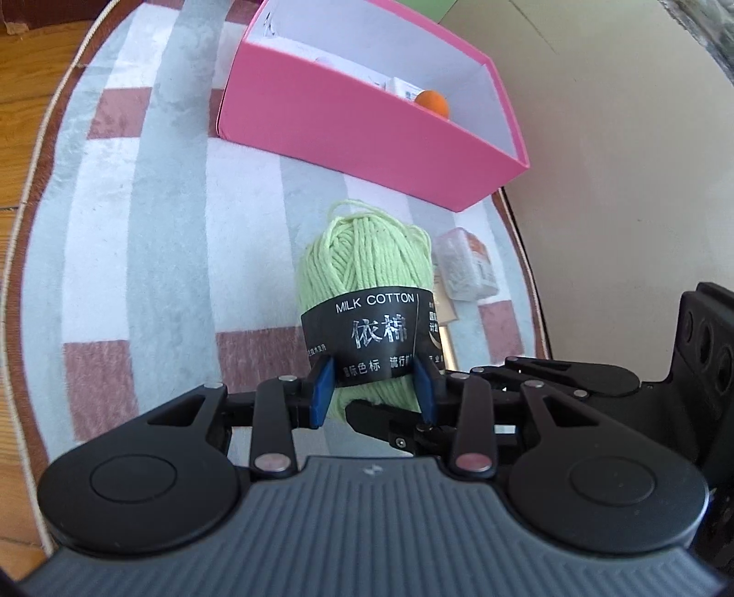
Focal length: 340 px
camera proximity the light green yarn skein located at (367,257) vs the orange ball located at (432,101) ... the light green yarn skein
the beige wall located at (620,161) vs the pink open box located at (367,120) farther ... the beige wall
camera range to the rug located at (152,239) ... 207 mm
